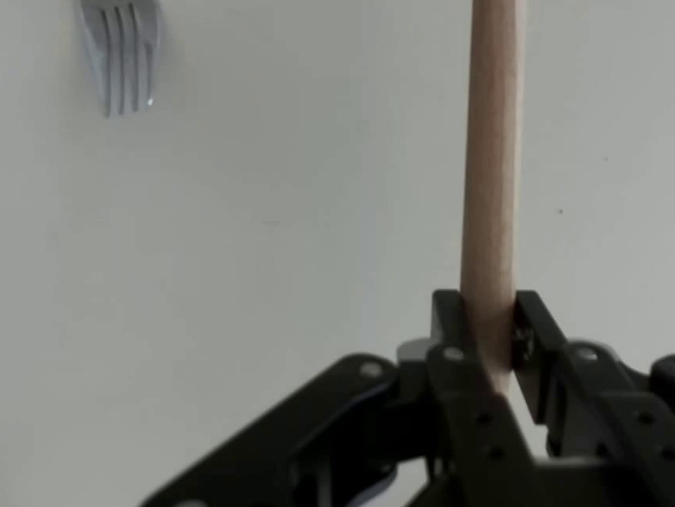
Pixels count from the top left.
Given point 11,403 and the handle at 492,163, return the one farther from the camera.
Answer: That would be point 11,403.
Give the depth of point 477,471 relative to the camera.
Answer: Maybe 8 cm.
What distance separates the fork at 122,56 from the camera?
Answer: Roughly 21 cm from the viewpoint.
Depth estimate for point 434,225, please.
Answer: It's 21 cm away.
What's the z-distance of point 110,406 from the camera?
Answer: The depth is 25 cm.
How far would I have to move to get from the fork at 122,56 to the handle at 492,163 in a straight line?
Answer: Roughly 14 cm.
